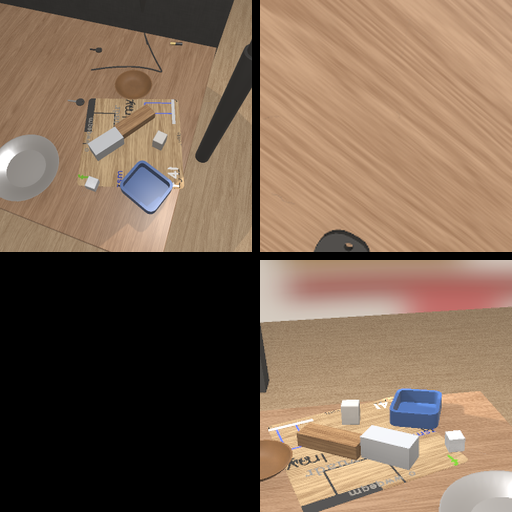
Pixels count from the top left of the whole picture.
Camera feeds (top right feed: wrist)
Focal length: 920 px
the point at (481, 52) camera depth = 36.1 centimetres
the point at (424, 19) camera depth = 36.0 centimetres
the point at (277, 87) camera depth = 38.0 centimetres
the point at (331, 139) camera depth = 38.5 centimetres
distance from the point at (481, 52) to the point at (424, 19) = 2.6 centimetres
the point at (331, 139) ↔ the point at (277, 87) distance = 3.0 centimetres
